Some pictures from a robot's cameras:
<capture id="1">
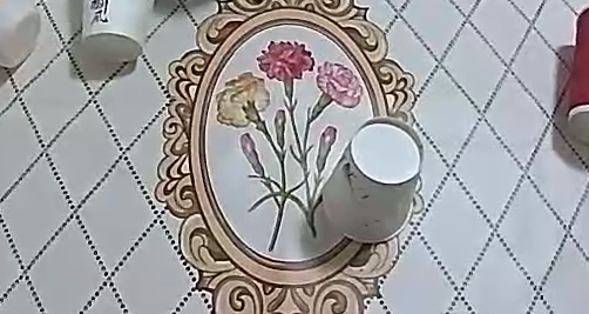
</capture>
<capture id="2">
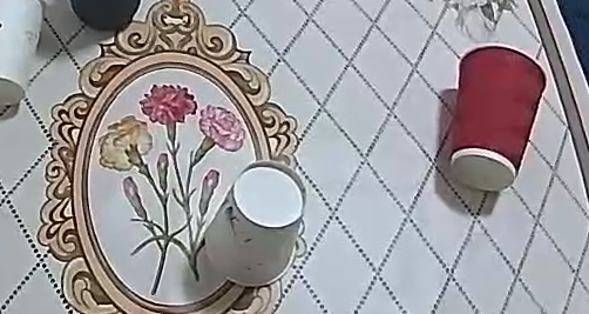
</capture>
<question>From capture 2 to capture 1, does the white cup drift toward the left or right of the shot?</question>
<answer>Right.</answer>
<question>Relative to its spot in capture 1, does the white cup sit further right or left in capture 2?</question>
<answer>Left.</answer>
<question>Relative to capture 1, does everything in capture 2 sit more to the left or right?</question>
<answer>Left.</answer>
